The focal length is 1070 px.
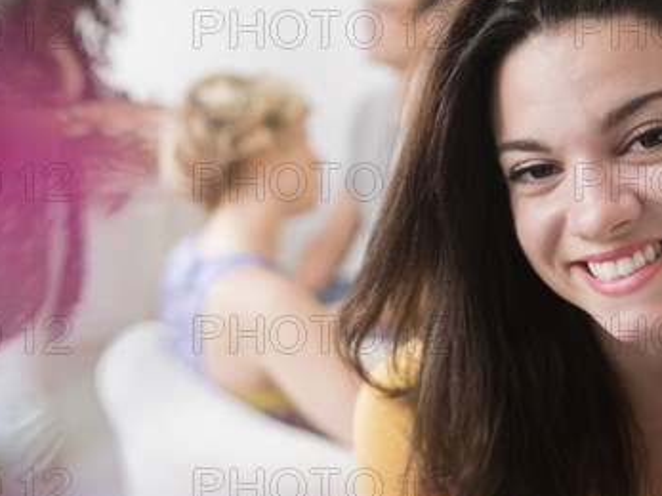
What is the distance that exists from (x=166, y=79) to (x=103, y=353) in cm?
33

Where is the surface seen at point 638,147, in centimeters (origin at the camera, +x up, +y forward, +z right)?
(6, 63, 18)

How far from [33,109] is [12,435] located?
1.15 ft

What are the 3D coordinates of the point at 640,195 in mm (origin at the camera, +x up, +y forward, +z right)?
(31, 631, 184)

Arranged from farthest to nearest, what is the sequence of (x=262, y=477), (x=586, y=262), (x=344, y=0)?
(x=344, y=0)
(x=262, y=477)
(x=586, y=262)

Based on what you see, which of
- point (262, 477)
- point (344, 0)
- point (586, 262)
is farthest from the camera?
point (344, 0)

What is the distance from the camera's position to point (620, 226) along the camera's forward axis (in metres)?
0.63

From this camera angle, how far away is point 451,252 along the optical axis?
0.70 metres

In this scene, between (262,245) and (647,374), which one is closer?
(647,374)

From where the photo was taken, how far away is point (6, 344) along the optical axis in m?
1.16

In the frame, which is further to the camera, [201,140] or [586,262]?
[201,140]

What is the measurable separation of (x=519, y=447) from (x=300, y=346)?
0.44 meters

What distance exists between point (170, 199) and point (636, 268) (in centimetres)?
70

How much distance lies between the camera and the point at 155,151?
1222 mm

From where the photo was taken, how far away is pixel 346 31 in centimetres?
128

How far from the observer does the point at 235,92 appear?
126 centimetres

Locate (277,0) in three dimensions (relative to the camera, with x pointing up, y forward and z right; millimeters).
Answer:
(296, 1289, -64)

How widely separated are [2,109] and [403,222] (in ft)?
2.01

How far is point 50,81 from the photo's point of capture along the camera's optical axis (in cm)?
117

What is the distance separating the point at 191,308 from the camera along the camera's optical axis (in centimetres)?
120

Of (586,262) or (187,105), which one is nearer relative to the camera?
(586,262)

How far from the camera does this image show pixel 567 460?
734 millimetres

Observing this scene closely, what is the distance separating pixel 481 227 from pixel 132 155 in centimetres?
60
